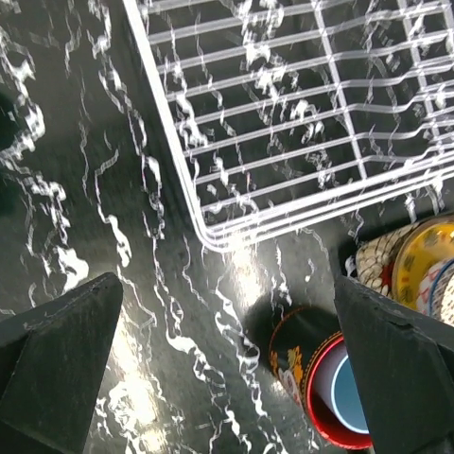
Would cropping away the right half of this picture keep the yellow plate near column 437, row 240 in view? no
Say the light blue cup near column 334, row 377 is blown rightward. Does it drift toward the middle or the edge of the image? the edge
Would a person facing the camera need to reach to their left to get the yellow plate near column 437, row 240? yes
